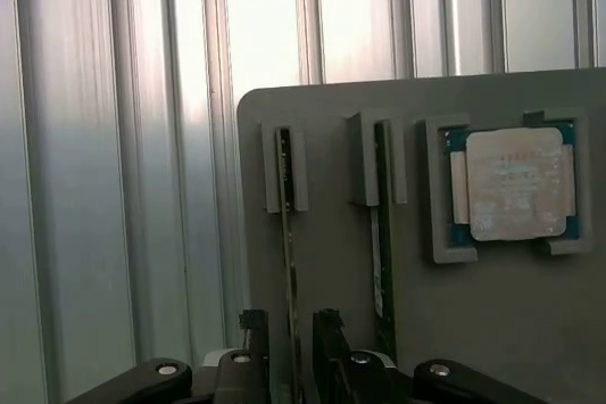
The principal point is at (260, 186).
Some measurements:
> What translation vector, in cm, points from the camera to the ram? Axes: x right, y down, z forward.
[1.2, 2.5, 17.8]
> What is the position of the square silver processor chip in cm, measured from the camera along the axes x right, y down, z forward?
[9.9, 0.0, 17.3]
